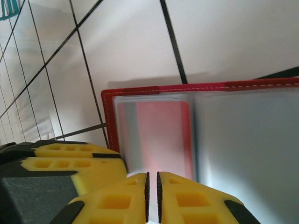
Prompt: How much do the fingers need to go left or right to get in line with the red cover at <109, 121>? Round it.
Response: It's 4 centimetres to the left.

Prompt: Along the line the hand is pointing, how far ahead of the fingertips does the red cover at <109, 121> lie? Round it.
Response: Roughly 7 centimetres.

